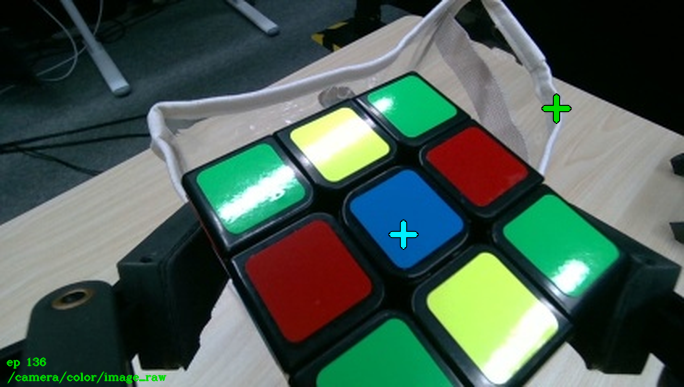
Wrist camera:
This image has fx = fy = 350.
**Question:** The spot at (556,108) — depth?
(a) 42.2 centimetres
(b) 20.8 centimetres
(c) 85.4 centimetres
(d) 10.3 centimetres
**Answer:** b

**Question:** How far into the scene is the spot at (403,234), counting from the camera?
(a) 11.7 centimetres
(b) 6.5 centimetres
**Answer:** b

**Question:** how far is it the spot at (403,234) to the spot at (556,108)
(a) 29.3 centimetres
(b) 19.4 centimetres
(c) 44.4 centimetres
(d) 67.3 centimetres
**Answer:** b

